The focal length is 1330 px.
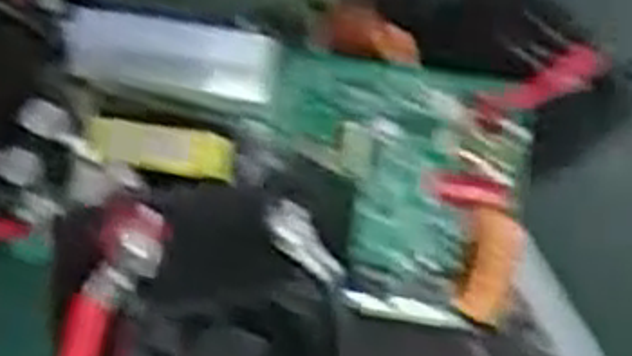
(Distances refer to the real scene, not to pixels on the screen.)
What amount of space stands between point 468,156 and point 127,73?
133 millimetres

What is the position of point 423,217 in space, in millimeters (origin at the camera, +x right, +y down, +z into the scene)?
(42, 16, 524)

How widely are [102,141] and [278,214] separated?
9.7 cm

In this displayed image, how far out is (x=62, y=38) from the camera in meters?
0.498

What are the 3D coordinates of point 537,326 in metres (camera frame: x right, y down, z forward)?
(0.086, 0.057, 0.520)

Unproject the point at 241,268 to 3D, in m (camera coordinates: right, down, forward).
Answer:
(-0.023, 0.028, 0.417)

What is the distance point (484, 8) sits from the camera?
0.595 metres

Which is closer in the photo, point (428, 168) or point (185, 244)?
point (185, 244)

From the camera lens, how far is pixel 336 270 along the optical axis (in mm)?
422

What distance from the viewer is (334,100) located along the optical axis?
1.702ft

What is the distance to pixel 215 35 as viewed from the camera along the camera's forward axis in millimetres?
474

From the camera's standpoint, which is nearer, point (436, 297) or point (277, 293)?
point (277, 293)

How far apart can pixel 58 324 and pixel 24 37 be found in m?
0.126

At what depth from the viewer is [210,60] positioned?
47.9 cm

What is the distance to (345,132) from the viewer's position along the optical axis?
0.516 meters

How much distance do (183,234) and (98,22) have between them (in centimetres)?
11.0

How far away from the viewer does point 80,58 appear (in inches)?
19.68

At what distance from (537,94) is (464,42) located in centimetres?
9.1

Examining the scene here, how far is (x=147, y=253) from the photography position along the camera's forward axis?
0.407m

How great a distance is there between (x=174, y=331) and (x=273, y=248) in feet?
0.131

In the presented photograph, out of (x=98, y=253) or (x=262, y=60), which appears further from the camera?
(x=262, y=60)
